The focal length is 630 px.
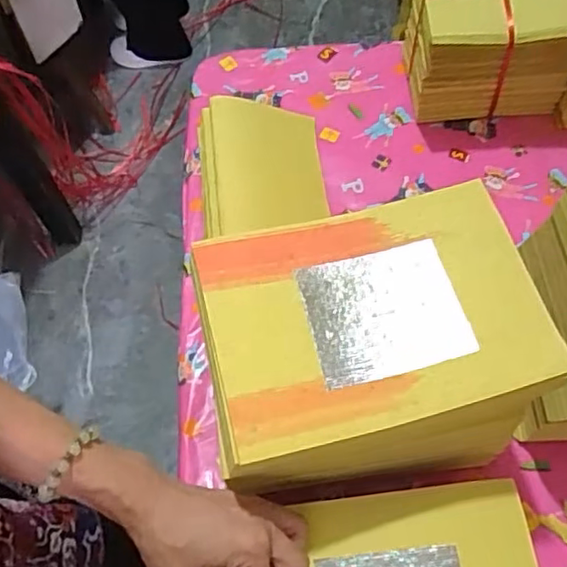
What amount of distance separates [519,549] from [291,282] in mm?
256

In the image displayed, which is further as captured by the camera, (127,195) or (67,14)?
(127,195)

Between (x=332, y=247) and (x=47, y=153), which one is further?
(x=47, y=153)

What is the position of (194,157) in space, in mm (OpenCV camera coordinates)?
(-103, -145, 722)

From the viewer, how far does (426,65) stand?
2.116 feet

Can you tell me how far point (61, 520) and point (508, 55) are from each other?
2.008 feet

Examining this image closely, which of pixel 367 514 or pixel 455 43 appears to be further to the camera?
pixel 455 43

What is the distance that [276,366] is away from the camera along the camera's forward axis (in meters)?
0.414

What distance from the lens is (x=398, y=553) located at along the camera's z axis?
0.457 m

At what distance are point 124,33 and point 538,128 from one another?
1.412 meters

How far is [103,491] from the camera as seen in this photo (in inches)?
15.17

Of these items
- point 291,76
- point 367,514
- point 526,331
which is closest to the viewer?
point 526,331

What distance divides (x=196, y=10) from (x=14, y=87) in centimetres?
85.4

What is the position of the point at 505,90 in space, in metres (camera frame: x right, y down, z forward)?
(0.245, -0.213, 0.681)

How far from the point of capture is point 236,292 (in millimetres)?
434

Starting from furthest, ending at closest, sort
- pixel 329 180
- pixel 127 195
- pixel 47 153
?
pixel 127 195 → pixel 47 153 → pixel 329 180

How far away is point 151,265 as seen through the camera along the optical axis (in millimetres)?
1521

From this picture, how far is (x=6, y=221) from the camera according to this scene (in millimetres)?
1509

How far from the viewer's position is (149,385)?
1412 millimetres

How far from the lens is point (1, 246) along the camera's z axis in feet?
5.031

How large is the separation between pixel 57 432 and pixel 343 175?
42.8cm

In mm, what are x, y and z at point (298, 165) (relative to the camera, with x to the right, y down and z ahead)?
(16, -121, 639)

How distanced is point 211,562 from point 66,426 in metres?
0.123
